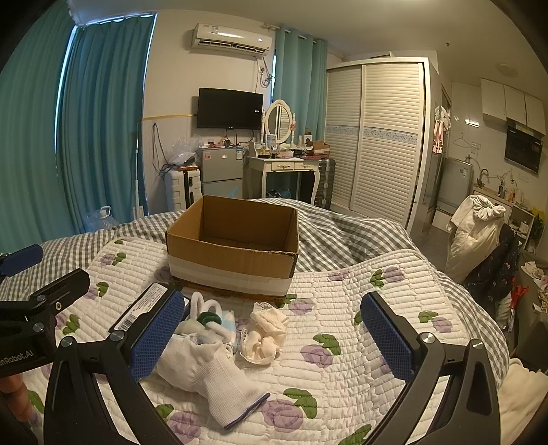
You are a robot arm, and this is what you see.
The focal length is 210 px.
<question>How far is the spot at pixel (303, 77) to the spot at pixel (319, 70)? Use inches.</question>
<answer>13.0 in</answer>
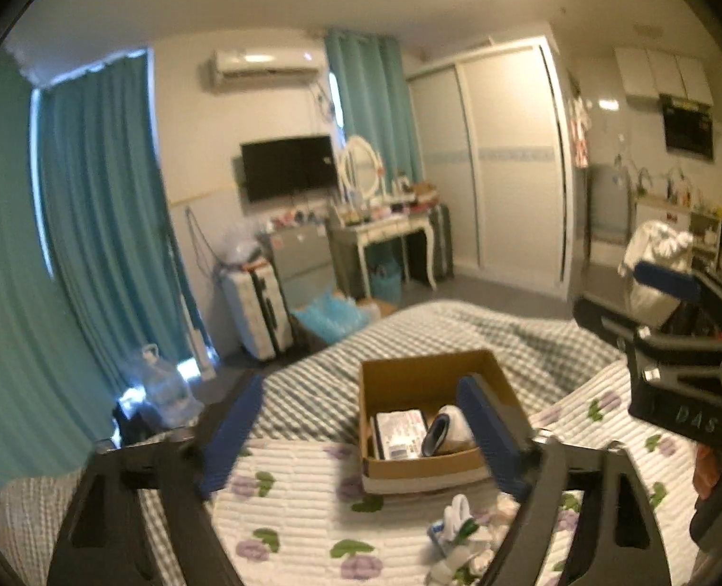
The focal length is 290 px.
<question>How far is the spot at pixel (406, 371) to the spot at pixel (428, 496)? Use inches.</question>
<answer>8.1 in</answer>
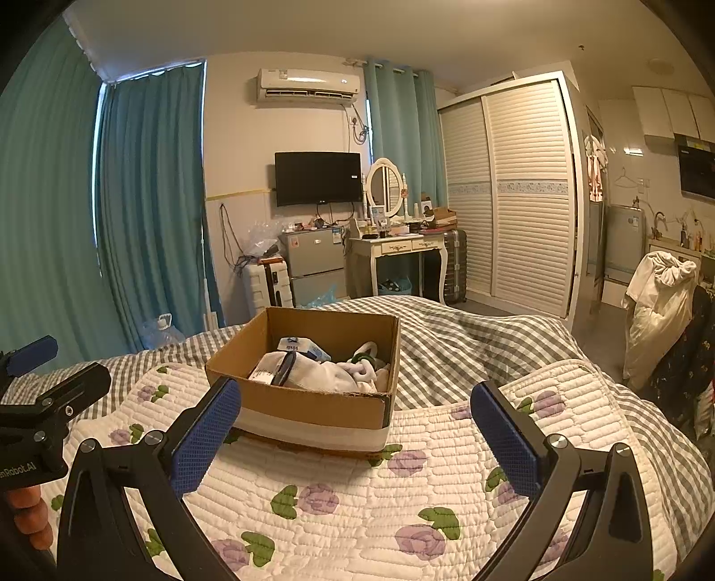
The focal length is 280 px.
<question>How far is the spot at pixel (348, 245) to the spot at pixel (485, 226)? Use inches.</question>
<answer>50.6 in</answer>
